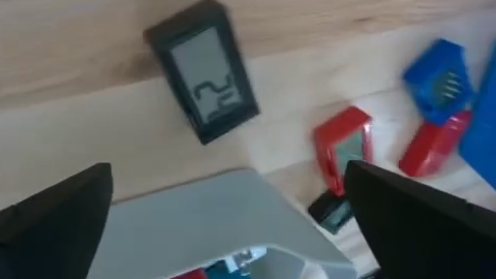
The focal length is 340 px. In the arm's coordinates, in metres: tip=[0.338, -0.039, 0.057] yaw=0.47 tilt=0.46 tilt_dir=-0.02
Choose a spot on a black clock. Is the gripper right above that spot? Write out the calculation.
Black clock: pixel (192, 41)
Spot straight below the gripper: (170, 93)
Gap right in the picture ≈ 0.010 m
Gap up in the picture ≈ 0.025 m
Picture right, in the arm's axes = (cos(yaw), sin(yaw)) = (cos(0.47), sin(0.47)) = (0.892, 0.453)
Picture up, in the arm's axes = (-sin(yaw), cos(yaw)) = (-0.453, 0.892)
Move = gap right * picture right + gap up * picture up = 0.010 * (0.892, 0.453) + 0.025 * (-0.453, 0.892) = (-0.002, 0.027) m
New position = tip + move = (0.338, -0.039) + (-0.002, 0.027) = (0.336, -0.012) m
Length of the move = sqrt((-0.002)^2 + 0.027^2) = 0.027 m
Lined up (within 0.02 m)? 0.027 >= 0.02, so no
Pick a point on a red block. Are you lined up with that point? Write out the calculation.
Red block: pixel (433, 145)
Spot straight below the gripper: (170, 93)
Gap right in the picture ≈ 0.217 m
Gap up in the picture ≈ -0.088 m
Picture right, in the arm's axes = (cos(yaw), sin(yaw)) = (cos(0.47), sin(0.47)) = (0.892, 0.453)
Picture up, in the arm's axes = (-sin(yaw), cos(yaw)) = (-0.453, 0.892)
Move = gap right * picture right + gap up * picture up = 0.217 * (0.892, 0.453) + (-0.088) * (-0.453, 0.892) = (0.233, 0.020) m
New position = tip + move = (0.338, -0.039) + (0.233, 0.020) = (0.571, -0.019) m
Length of the move = sqrt(0.233^2 + 0.020^2) = 0.234 m
Lined up (within 0.02 m)? 0.234 >= 0.02, so no
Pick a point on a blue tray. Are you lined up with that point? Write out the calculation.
Blue tray: pixel (495, 147)
Spot straight below the gripper: (170, 93)
Gap right in the picture ≈ 0.274 m
Gap up in the picture ≈ -0.095 m
Picture right, in the arm's axes = (cos(yaw), sin(yaw)) = (cos(0.47), sin(0.47)) = (0.892, 0.453)
Picture up, in the arm's axes = (-sin(yaw), cos(yaw)) = (-0.453, 0.892)
Move = gap right * picture right + gap up * picture up = 0.274 * (0.892, 0.453) + (-0.095) * (-0.453, 0.892) = (0.287, 0.039) m
New position = tip + move = (0.338, -0.039) + (0.287, 0.039) = (0.625, 0.000) m
Length of the move = sqrt(0.287^2 + 0.039^2) = 0.290 m
Lined up (within 0.02 m)? 0.290 >= 0.02, so no
